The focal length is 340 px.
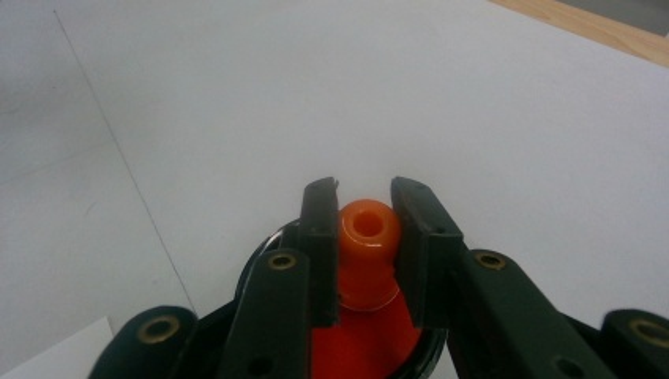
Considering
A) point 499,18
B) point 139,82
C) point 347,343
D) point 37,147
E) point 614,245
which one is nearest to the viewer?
point 347,343

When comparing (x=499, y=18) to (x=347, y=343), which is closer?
(x=347, y=343)

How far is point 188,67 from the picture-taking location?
8.67 inches

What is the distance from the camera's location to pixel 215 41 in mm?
241

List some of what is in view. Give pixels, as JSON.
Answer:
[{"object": "orange stamp", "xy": [366, 237]}]

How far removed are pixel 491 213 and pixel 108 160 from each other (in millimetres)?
180

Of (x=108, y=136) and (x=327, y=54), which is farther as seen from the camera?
(x=327, y=54)

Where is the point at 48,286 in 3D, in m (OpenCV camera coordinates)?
(-0.105, 0.036, 0.126)

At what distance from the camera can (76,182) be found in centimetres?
15.8

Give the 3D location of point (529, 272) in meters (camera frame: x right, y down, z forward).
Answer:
(0.072, 0.030, 0.125)

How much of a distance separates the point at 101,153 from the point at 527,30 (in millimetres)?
284

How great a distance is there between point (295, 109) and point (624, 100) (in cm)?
18.3

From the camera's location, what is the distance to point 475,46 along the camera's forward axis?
0.756ft

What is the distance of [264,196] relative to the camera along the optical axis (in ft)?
0.494

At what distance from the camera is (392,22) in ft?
0.837

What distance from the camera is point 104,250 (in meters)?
0.135

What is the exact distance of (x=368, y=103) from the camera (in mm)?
192

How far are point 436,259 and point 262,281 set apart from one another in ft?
0.123
